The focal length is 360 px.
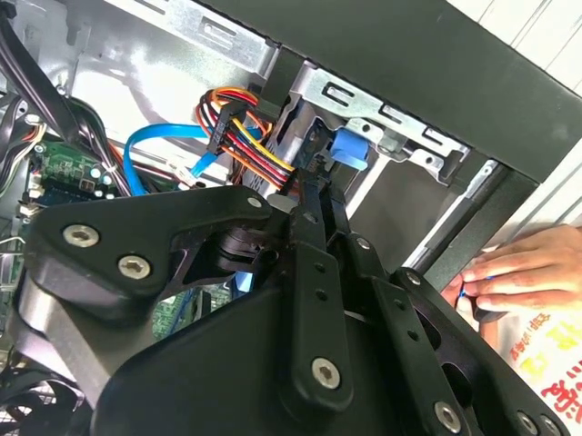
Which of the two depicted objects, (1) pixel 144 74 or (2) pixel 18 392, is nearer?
(1) pixel 144 74

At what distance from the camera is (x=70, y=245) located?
6.6 cm

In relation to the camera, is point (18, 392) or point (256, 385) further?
point (18, 392)

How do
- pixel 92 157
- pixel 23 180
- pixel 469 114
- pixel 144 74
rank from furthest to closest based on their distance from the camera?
1. pixel 23 180
2. pixel 144 74
3. pixel 92 157
4. pixel 469 114

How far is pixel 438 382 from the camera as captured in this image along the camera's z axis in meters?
0.072

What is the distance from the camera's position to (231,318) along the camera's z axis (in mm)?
74

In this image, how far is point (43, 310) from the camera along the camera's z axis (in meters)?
0.066

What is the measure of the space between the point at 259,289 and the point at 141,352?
0.107ft

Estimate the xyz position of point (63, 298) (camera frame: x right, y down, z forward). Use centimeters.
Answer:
(-4.1, 1.5, 6.5)

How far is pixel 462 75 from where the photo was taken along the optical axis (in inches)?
5.15

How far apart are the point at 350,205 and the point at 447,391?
113 mm

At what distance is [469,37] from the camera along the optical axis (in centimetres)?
12.4

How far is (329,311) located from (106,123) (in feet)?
0.922

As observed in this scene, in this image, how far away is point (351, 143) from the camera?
0.511 ft

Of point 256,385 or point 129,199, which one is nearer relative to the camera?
point 256,385

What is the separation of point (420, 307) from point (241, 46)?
0.102 meters

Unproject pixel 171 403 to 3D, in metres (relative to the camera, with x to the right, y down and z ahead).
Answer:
(-0.018, 0.028, 0.054)

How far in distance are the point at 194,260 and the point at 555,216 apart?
45.4 cm

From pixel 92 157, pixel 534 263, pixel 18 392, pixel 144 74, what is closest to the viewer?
pixel 92 157

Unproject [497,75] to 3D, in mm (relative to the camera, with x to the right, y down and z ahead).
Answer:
(77, -52, 132)

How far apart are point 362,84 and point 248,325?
0.095m

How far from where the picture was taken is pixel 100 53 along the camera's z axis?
0.862 feet

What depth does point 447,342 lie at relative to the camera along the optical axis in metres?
0.101
